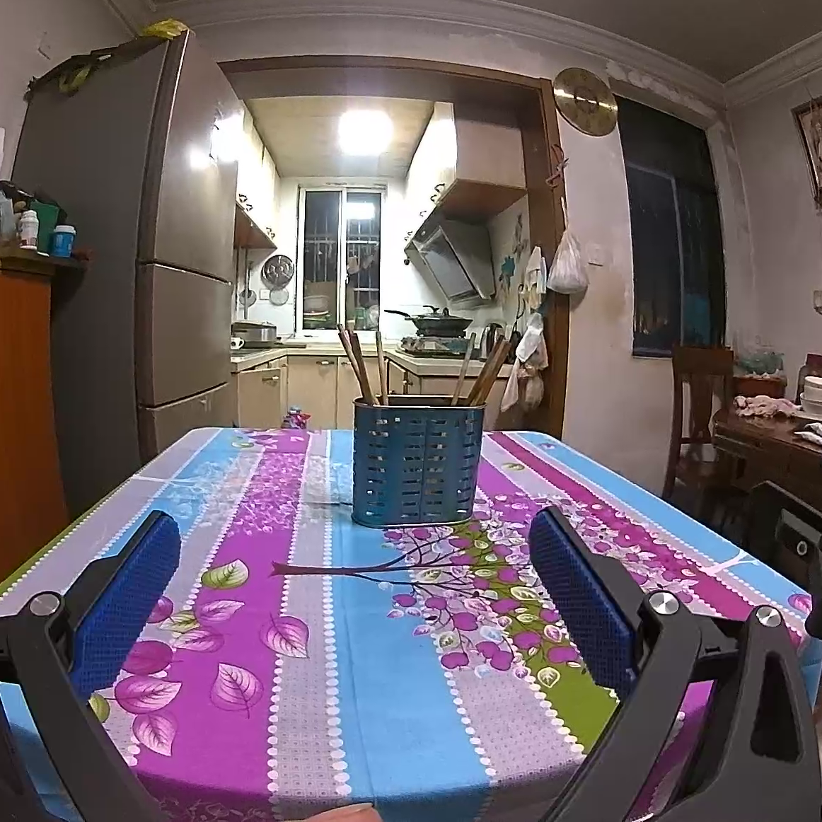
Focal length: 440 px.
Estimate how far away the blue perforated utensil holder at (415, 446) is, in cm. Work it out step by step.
True size ~ 14.1 cm
Opposite edges: (353, 461), (478, 462)
Apparent size = sqrt((478 - 353)**2 + (462 - 461)**2) = 125 px
Distance = focal length * true size / apparent size = 440 * 14.1 / 125 = 49.6 cm
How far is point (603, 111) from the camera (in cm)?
148.3
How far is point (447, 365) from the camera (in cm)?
198.3
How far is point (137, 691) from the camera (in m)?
0.204
